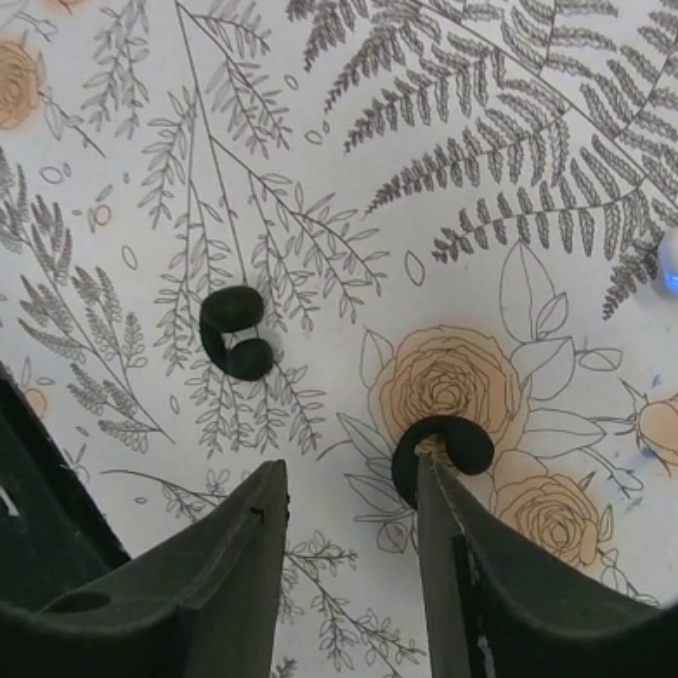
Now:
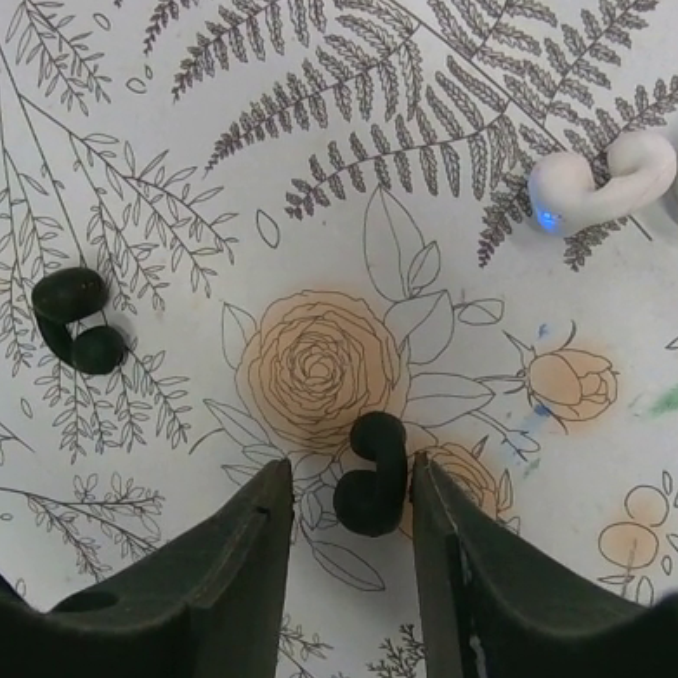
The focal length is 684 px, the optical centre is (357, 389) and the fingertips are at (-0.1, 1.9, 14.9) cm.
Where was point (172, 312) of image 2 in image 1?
[318, 333]
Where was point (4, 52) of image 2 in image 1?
[203, 101]
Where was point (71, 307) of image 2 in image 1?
[235, 320]
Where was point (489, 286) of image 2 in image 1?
[611, 337]
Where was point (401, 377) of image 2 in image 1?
[520, 410]
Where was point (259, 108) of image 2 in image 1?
[419, 165]
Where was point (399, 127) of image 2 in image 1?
[543, 191]
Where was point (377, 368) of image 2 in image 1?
[499, 400]
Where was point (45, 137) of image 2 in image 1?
[228, 174]
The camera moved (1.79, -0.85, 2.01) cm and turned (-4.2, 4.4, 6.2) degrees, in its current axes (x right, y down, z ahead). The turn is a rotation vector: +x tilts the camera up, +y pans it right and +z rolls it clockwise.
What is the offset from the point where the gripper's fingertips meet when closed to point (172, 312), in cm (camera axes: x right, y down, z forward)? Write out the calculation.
Same point in image 1: (318, 333)
Lens distortion: small
Without the rotation = (318, 333) rotated by (4.2, -4.4, -6.2) degrees = (256, 289)
Parallax in x = 256 - 172 = 84 px
Pixels from centre = 256 - 357 = -101 px
Depth = (focal length * move right - pixels from centre * move ahead) / parallax = (684 * 1.79 - (-101) * 2.01) / 84 = (1224.36 - (-203.01)) / 84 = 1427.37 / 84 = 17.0 cm
Right of the camera = (x - centre x) * depth / focal length = (172 - 357) * 17.0 / 684 = -4.6 cm
Down from the camera = (y - centre y) * depth / focal length = (312 - 389) * 17.0 / 684 = -1.9 cm
From the fingertips = (right, down, depth) - fingertips = (-4.6, -1.9, 17.0) - (-0.1, 1.9, 14.9) = (-4.5, -3.8, 2.1) cm
If I closed now, would that point be between the fingertips? no
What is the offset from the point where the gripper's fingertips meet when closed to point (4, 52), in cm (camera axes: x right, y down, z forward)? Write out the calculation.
Same point in image 1: (203, 101)
Lens distortion: small
Without the rotation = (203, 101) rotated by (4.2, -4.4, -6.2) degrees = (105, 55)
Parallax in x = 105 - 4 = 101 px
Pixels from centre = 105 - 357 = -252 px
Depth = (focal length * move right - pixels from centre * move ahead) / parallax = (684 * 1.79 - (-252) * 2.01) / 101 = (1224.36 - (-506.52)) / 101 = 1730.88 / 101 = 17.1 cm
Right of the camera ~ -9.0 cm
Down from the camera ~ -8.5 cm
From the fingertips = (right, down, depth) - fingertips = (-9.0, -8.5, 17.1) - (-0.1, 1.9, 14.9) = (-8.9, -10.4, 2.2) cm
If I closed now, would that point be between the fingertips? no
